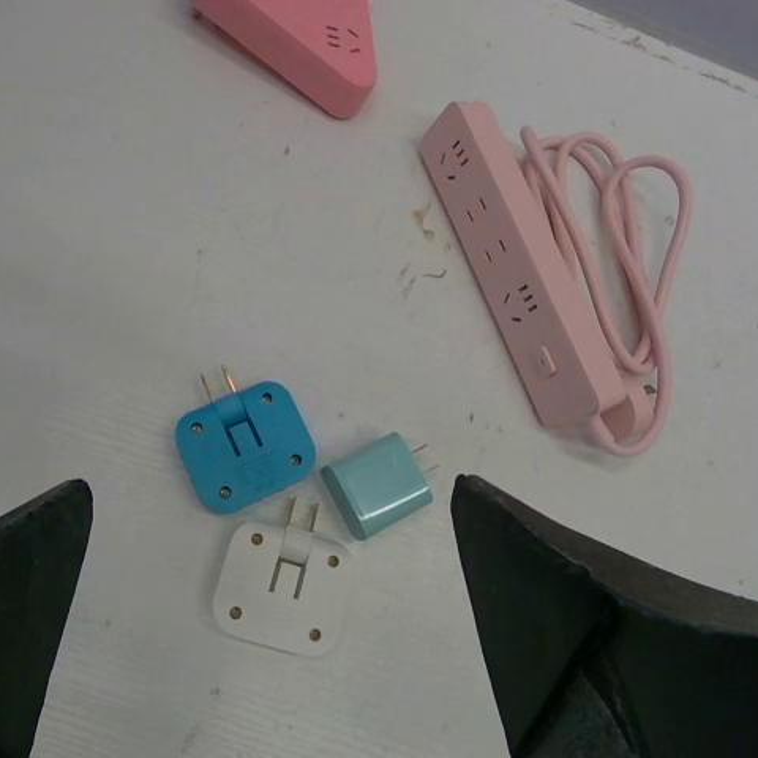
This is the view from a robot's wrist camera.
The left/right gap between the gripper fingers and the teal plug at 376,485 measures 44 millimeters right.
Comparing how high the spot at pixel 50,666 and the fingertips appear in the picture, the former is lower.
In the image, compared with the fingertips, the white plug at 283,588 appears lower.
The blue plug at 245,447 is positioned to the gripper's left.
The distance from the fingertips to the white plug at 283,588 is 167 millimeters.
